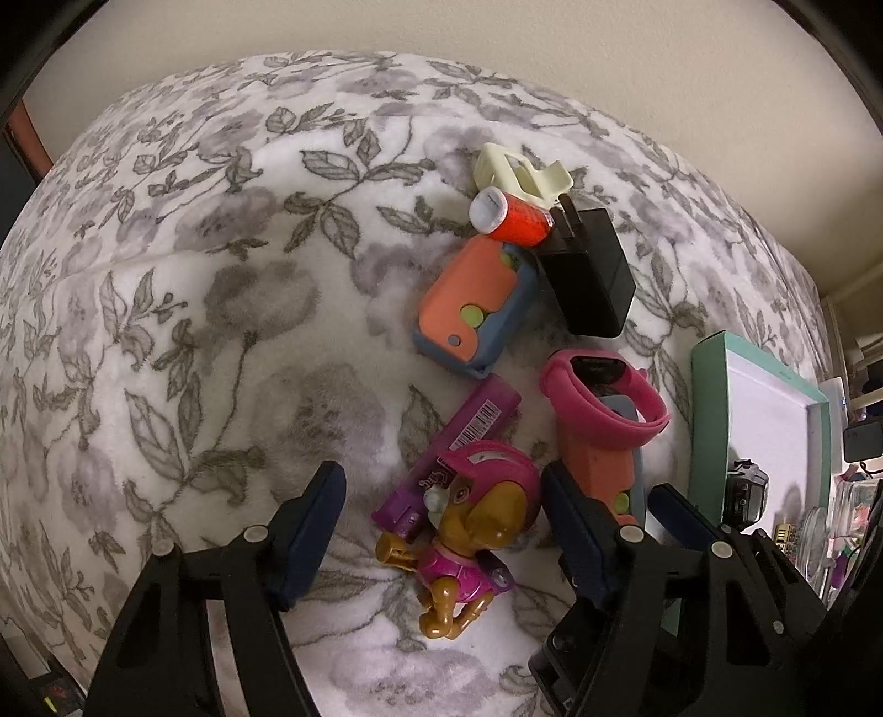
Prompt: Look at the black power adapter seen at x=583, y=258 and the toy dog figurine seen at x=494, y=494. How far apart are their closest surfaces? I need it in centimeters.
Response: 7.4 centimetres.

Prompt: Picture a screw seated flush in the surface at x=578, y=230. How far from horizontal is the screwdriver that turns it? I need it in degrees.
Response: 51 deg.

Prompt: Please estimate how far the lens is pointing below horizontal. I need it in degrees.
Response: 70 deg.

